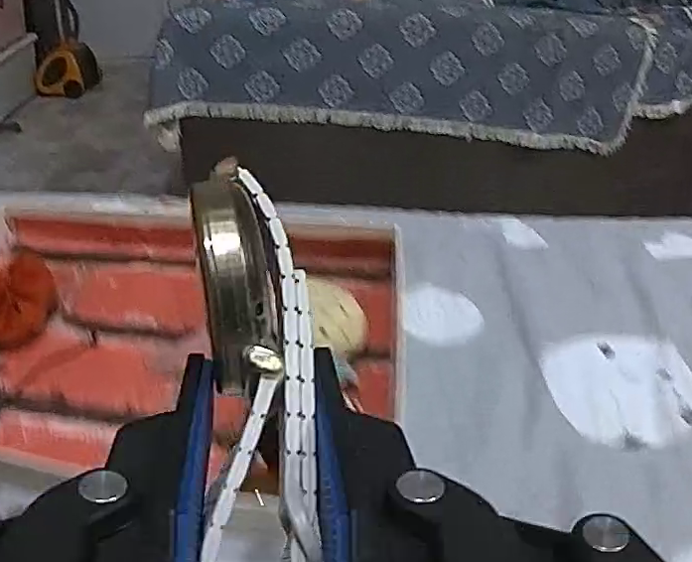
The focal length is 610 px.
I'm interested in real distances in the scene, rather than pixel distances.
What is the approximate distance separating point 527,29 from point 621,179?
0.538 meters

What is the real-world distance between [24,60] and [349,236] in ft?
9.953

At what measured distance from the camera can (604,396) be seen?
352mm

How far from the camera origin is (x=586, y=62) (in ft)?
4.722

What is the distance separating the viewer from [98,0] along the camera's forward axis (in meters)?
3.114

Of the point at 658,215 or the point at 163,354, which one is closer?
the point at 163,354

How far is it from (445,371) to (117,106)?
2.801m

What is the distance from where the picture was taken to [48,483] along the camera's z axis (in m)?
0.272

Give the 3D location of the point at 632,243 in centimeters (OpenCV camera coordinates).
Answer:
(24.8, -2.6, 48.6)

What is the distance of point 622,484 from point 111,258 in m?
0.394

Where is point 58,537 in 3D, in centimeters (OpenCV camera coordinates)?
(-3.3, 3.1, 6.2)

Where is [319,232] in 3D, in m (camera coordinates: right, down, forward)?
(-0.020, -0.036, 0.457)

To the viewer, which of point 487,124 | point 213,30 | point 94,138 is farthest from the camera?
point 94,138

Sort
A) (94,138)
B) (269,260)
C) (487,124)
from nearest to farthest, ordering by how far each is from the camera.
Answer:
(269,260), (487,124), (94,138)

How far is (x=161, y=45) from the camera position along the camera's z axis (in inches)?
55.12

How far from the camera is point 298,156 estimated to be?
1571mm

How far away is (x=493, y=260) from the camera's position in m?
0.469

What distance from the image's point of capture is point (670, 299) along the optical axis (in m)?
0.422

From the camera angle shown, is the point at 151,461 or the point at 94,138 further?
the point at 94,138

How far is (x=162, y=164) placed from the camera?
2264 millimetres

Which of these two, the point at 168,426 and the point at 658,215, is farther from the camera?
the point at 658,215

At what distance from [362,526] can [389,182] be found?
1586 millimetres

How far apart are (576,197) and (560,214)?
0.070 metres
